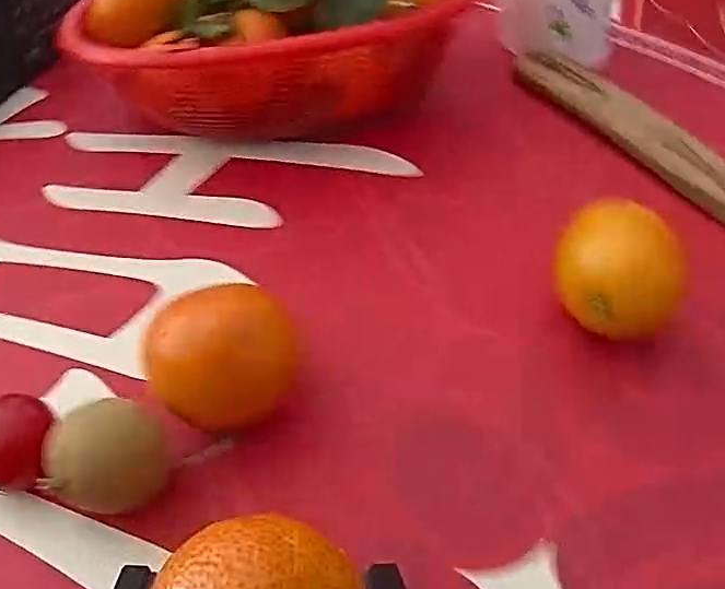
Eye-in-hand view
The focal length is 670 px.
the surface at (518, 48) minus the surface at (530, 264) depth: 10.1 centimeters
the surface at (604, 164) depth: 23.1 centimeters
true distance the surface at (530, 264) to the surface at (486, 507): 8.0 centimeters
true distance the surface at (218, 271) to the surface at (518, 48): 18.6 centimeters
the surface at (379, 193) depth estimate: 21.9 centimeters
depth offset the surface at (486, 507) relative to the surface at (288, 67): -6.7 centimeters
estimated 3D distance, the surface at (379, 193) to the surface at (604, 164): 8.4 centimeters
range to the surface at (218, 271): 19.5 centimeters
